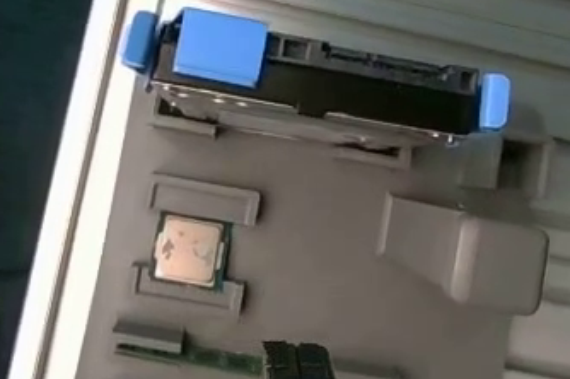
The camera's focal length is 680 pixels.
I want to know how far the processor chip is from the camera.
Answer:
34 centimetres
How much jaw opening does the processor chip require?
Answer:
3 centimetres
